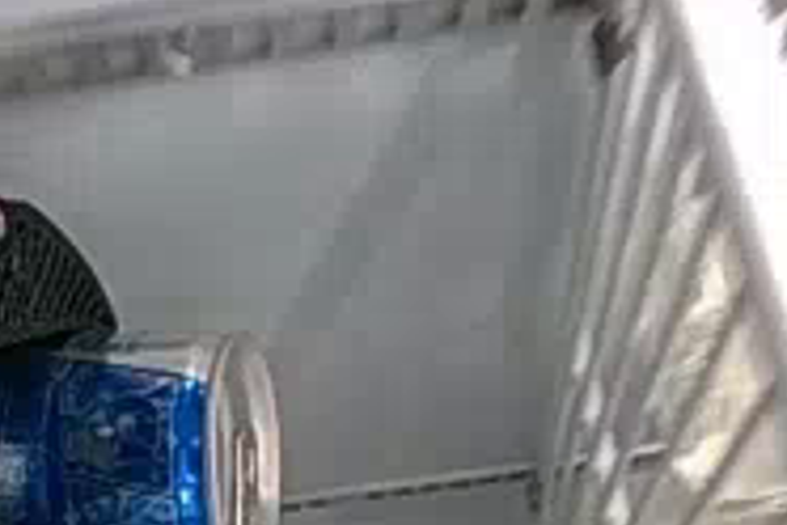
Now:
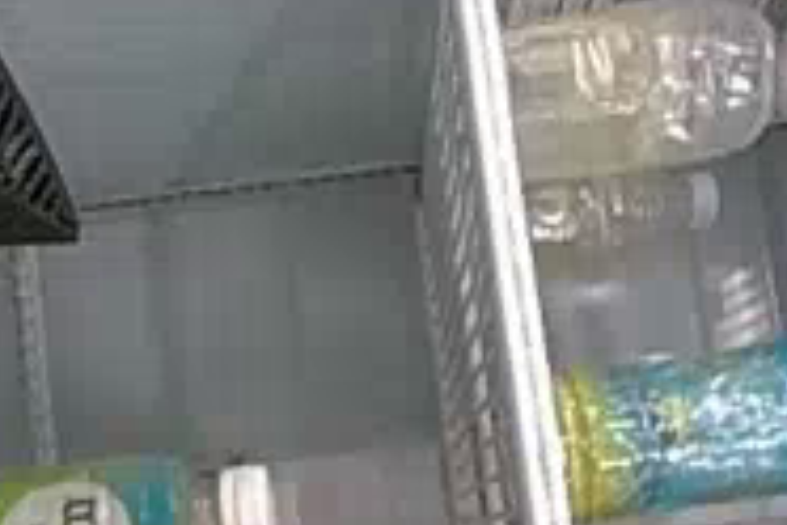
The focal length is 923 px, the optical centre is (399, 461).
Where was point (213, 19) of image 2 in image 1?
[226, 247]
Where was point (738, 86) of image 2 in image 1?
out of view
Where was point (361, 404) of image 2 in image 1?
out of view
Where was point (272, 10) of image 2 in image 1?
[321, 232]
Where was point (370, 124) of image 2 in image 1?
[468, 414]
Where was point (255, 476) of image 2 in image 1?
out of view
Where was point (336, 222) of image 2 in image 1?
out of view
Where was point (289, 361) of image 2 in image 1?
out of view
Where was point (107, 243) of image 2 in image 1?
out of view
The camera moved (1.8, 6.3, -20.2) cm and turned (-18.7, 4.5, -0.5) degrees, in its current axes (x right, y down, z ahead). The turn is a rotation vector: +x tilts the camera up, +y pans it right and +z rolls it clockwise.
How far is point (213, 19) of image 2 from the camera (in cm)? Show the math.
Match in image 1: (226, 247)
Lens distortion: small
With the camera's turn undone = (226, 247) rotated by (18.7, -4.5, 0.5) degrees = (121, -121)
Disparity in y = -121 - 19 = -140 px
Pixels from centre = -121 - 461 = -582 px
Depth = (focal length * move down - pixels from centre * move ahead) / disparity = (923 * 6.3 - (-582) * (-20.2)) / (-140) = (5814.9 - 11756.4) / (-140) = -5941.5 / (-140) = 42.4 cm
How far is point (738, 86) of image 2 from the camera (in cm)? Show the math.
Match in image 1: out of view, so can't triangulate
Depth by eye ~ 35.2 cm
